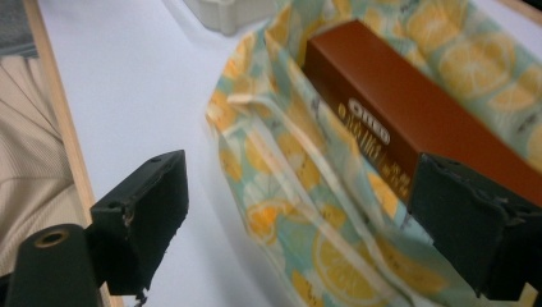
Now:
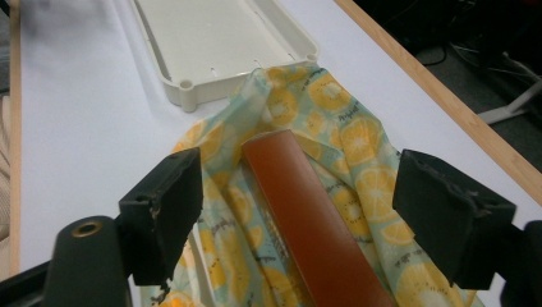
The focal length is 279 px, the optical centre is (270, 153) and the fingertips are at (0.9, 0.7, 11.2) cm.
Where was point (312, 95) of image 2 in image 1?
out of view
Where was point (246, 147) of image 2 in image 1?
[314, 39]
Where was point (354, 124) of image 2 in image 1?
[424, 9]
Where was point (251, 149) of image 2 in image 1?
[320, 38]
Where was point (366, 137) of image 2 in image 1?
[442, 16]
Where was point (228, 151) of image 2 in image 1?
[295, 45]
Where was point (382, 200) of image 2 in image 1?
[482, 70]
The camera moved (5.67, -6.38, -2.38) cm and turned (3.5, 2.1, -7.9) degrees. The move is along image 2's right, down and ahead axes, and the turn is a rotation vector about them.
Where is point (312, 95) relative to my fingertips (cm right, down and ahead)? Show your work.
Match in image 1: out of view, so can't triangulate
Estimated depth ≈ 29.3 cm
Right of the camera = (x - centre x) * depth / focal length = (312 - 270) * 29.3 / 279 = 4.4 cm
Down from the camera = (y - centre y) * depth / focal length = (95 - 153) * 29.3 / 279 = -6.1 cm
Offset = (right, down, depth) - fingertips = (4.4, -6.1, 29.3) - (0.9, 0.7, 11.2) = (3.5, -6.8, 18.1) cm
Is that point where the fingertips would close? no
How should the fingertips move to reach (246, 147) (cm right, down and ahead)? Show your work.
Match in image 1: (314, 39)
Lens distortion: small
Corrected for the turn = (314, 39) rotated by (-3.5, -2.1, 7.9) degrees = (316, 65)
Disparity in y = 65 - 147 = -82 px
Pixels from centre = 65 - 153 = -88 px
Depth = (focal length * move down - pixels from centre * move ahead) / disparity = (279 * (-6.38) - (-88) * (-2.38)) / (-82) = (-1780.02 - 209.44) / (-82) = -1989.46 / (-82) = 24.3 cm
Right of the camera = (x - centre x) * depth / focal length = (246 - 270) * 24.3 / 279 = -2.1 cm
Down from the camera = (y - centre y) * depth / focal length = (147 - 153) * 24.3 / 279 = -0.5 cm
Offset = (right, down, depth) - fingertips = (-2.1, -0.5, 24.3) - (0.9, 0.7, 11.2) = (-3.0, -1.2, 13.1) cm
Is that point where the fingertips would close? no
